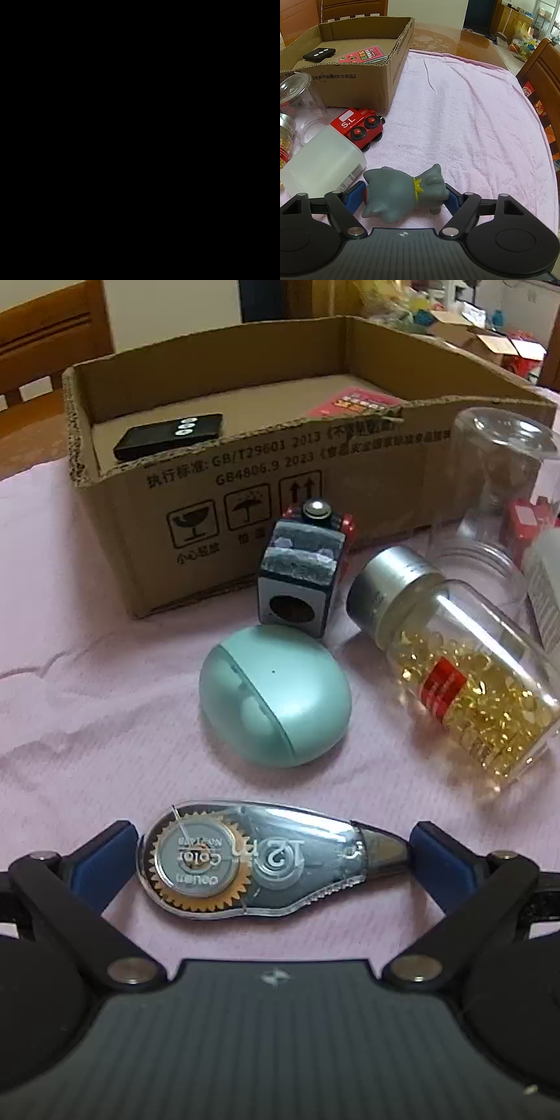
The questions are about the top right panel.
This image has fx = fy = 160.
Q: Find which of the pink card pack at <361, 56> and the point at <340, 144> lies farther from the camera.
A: The pink card pack at <361, 56> is the farther one.
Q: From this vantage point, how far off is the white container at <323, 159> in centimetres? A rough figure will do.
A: That's 13 cm.
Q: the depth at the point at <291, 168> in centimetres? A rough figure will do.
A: About 12 cm from the camera.
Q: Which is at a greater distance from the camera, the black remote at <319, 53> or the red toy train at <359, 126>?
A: The black remote is farther.
